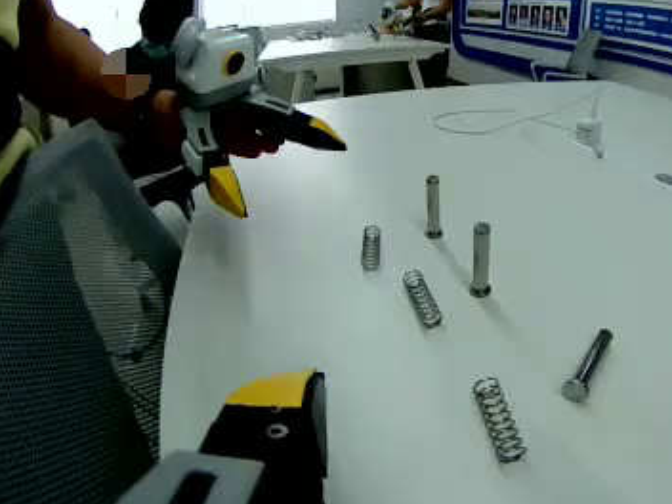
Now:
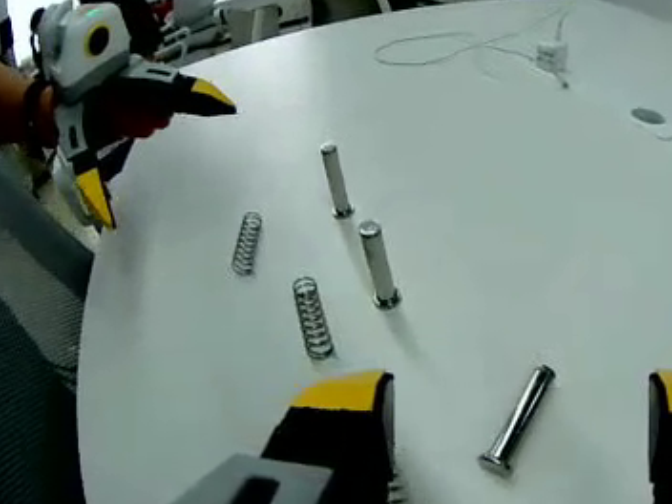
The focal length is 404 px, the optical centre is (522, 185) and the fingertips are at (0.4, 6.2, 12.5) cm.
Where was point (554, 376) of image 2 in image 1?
[612, 337]
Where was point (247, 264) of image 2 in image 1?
[373, 261]
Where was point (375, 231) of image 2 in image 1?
[485, 230]
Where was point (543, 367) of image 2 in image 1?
[604, 330]
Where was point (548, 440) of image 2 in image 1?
[612, 377]
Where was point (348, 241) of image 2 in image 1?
[441, 252]
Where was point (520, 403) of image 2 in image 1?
[591, 350]
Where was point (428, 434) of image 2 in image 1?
[521, 373]
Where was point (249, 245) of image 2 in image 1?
[374, 247]
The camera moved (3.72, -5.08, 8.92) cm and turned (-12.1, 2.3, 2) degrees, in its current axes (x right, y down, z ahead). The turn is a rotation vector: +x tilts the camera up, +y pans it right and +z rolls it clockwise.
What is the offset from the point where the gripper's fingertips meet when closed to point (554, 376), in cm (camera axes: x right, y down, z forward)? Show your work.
Match in image 1: (612, 337)
Lens distortion: large, but it has little effect on this depth
Corrected for the turn = (612, 337) rotated by (12.1, -2.3, -2) degrees = (594, 242)
Parallax in y = 242 - 376 = -134 px
Pixels from centre = 242 - 185 = 57 px
Depth = (focal length * move down - pixels from centre * move ahead) / parallax = (404 * (-5.08) - 57 * 8.92) / (-134) = (-2052.32 - 508.44) / (-134) = -2560.76 / (-134) = 19.1 cm
Right of the camera ~ 1.7 cm
Down from the camera ~ 9.9 cm
From the fingertips = (right, down, depth) - fingertips = (1.7, 9.9, 19.1) - (0.4, 6.2, 12.5) = (1.3, 3.7, 6.6) cm
Is that point where the fingertips would close? no
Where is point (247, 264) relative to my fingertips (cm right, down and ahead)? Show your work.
Match in image 1: (373, 261)
Lens distortion: too large to triangulate
Estimated depth ~ 22.5 cm
Right of the camera ~ -18.8 cm
Down from the camera ~ 5.4 cm
From the fingertips = (right, down, depth) - fingertips = (-18.8, 5.4, 22.5) - (0.4, 6.2, 12.5) = (-19.2, -0.8, 10.0) cm
Is that point where the fingertips would close? no
